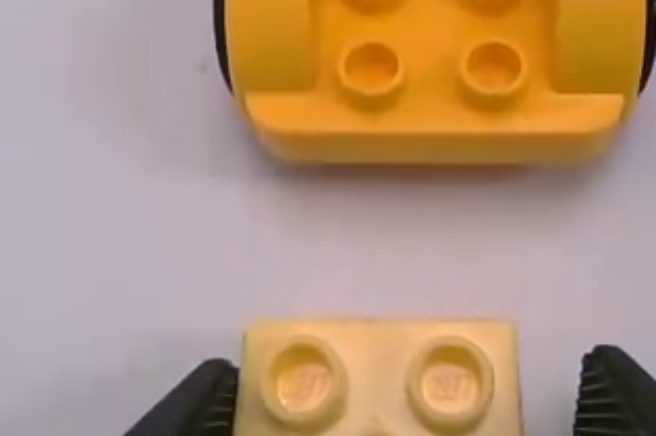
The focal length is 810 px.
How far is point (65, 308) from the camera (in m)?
0.118
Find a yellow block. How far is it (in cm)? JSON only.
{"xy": [447, 17], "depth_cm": 11.3}
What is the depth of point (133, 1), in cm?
14.6
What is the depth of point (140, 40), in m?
0.142
